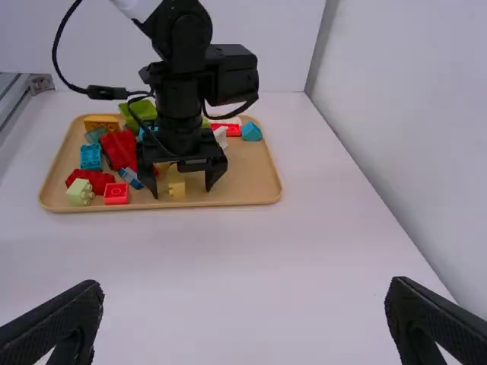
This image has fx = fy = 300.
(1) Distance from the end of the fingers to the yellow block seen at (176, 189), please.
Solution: 15.2 inches
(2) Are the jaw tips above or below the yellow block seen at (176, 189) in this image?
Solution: below
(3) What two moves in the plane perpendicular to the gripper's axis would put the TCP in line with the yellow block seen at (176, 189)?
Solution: left: 4.2 inches and down: 5.3 inches
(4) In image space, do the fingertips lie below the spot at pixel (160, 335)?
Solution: no
